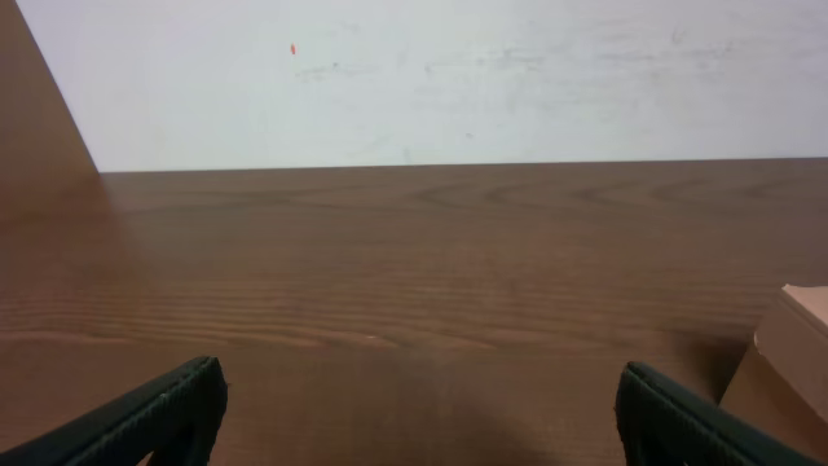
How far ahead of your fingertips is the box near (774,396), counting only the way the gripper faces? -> About 9.2 centimeters, forward only.
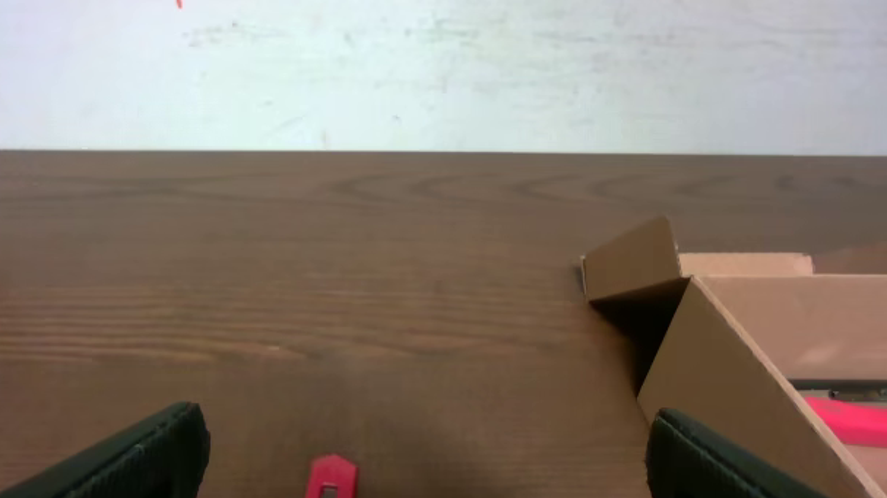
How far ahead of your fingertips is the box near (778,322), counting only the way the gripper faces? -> About 15.5 centimeters, forward only.
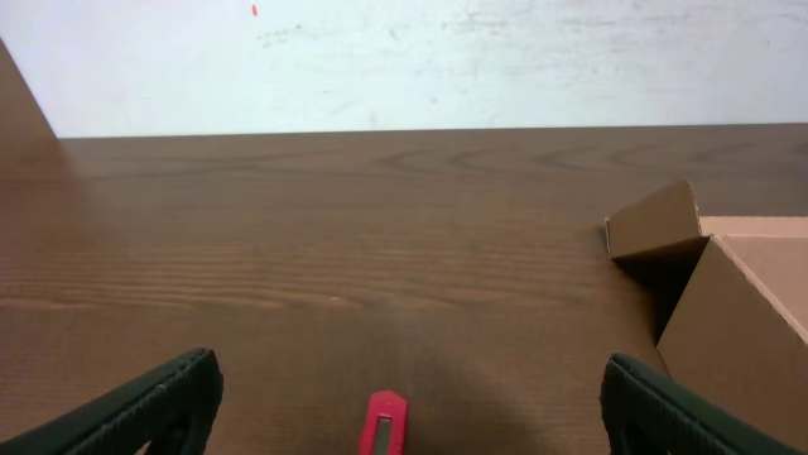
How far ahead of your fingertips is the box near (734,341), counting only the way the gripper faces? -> About 9.6 centimeters, forward only.
